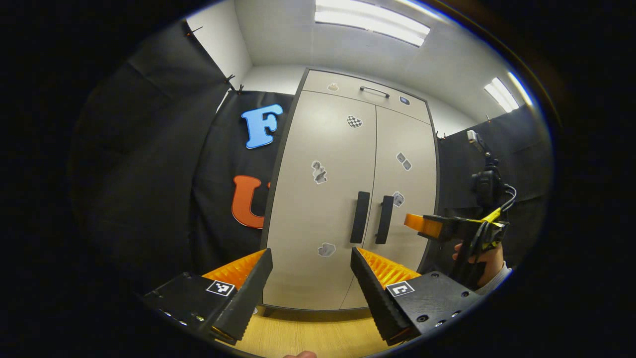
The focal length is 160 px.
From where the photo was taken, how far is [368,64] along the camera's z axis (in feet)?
4.400

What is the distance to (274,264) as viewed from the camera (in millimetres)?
337

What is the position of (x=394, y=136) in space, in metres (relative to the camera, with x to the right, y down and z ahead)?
(0.237, -0.154, 0.425)

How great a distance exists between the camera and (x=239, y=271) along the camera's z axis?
0.090 m

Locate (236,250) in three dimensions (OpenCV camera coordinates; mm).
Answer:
(-428, 418, 701)

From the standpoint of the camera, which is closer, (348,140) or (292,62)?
(348,140)

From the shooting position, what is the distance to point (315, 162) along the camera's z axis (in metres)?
0.386

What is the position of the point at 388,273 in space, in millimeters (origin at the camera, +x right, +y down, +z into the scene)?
(51, 74, 86)

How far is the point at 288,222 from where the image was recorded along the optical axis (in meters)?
0.357

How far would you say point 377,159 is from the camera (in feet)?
1.335

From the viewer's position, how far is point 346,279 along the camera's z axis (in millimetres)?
351

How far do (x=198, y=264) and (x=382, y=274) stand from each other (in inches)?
39.11

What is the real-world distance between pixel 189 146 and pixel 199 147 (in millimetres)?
82

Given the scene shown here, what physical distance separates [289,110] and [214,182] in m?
0.601

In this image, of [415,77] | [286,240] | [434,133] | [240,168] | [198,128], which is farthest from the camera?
[415,77]

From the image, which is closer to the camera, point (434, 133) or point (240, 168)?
point (434, 133)

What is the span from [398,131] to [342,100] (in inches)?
8.16

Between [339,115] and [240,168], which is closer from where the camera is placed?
[339,115]

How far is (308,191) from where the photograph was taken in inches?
14.70

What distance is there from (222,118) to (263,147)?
350mm

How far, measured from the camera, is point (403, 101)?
466mm

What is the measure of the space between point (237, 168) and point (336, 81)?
2.224ft

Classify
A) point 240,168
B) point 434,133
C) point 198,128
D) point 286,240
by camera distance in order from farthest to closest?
point 240,168, point 198,128, point 434,133, point 286,240
